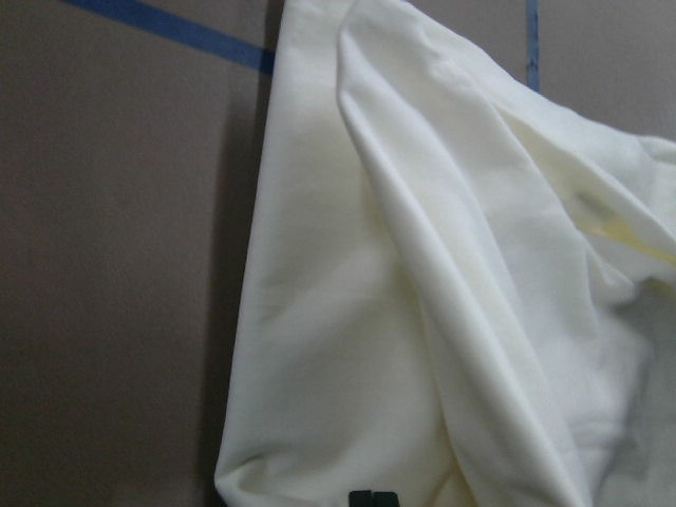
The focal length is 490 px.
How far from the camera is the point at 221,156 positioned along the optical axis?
17.4 centimetres

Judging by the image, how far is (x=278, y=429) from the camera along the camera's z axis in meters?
0.171

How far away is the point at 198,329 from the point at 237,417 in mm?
33

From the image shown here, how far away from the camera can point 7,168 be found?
14.0 centimetres

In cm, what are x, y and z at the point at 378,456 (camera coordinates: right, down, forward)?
(1.5, 7.4, 18.0)

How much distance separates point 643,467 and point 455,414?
0.537ft

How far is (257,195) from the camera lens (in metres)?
0.178

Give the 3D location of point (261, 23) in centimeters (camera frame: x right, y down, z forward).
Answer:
(-3.0, -9.0, 18.9)

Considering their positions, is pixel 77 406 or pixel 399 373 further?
pixel 399 373

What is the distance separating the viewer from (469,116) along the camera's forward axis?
8.21 inches

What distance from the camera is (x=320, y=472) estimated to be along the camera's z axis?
17.4 cm

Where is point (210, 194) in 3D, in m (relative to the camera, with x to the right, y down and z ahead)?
(-0.044, -0.021, 0.170)

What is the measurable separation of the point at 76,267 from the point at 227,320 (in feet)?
0.162

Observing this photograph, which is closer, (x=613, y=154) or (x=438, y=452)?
(x=438, y=452)

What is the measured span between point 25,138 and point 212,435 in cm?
10.8

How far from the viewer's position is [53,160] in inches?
5.78

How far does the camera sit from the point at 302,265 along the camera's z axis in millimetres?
184

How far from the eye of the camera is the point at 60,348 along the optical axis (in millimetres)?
142

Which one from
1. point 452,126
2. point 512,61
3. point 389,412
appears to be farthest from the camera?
point 512,61

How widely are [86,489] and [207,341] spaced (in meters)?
0.053

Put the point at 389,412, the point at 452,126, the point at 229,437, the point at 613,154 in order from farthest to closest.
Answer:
the point at 613,154 > the point at 452,126 > the point at 389,412 > the point at 229,437

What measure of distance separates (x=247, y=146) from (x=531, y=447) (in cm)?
15.0

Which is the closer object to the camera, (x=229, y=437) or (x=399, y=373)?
(x=229, y=437)
